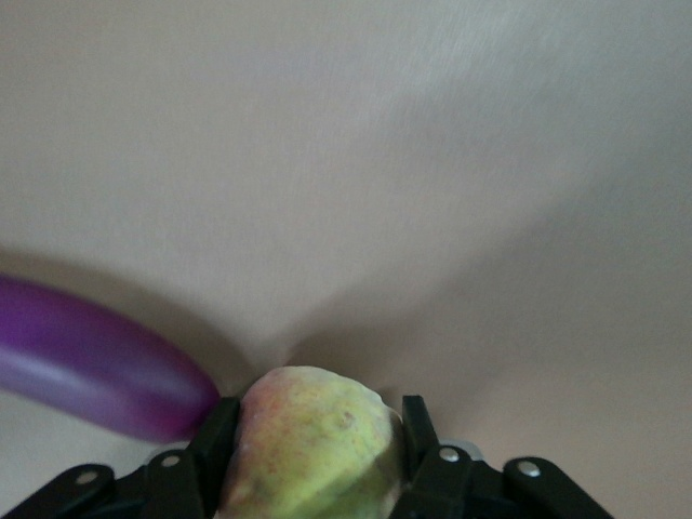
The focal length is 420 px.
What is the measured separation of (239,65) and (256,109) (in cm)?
1.7

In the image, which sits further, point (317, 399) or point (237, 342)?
point (237, 342)

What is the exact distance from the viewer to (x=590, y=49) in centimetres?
16.0

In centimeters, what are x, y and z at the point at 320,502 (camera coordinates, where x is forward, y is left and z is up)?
(11.0, 0.7, -6.4)

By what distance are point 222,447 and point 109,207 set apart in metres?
0.102

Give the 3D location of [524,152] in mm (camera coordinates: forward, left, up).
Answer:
(165, -70, 43)

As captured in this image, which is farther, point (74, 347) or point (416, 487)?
point (74, 347)

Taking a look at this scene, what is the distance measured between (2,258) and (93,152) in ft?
0.191

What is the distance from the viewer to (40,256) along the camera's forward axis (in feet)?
0.547

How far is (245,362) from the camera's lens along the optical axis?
17.3 cm

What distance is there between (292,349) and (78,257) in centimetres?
9.4

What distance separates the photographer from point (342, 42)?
0.511 feet

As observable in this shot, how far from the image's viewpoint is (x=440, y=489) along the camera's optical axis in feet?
0.307

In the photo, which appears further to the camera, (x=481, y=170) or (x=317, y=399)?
(x=481, y=170)

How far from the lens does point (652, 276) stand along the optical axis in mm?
171

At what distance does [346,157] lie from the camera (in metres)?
0.161

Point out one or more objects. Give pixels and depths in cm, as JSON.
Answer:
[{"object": "yellowish-pink peach", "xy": [313, 443], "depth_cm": 12.1}]

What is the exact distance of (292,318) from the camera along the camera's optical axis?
0.558 feet
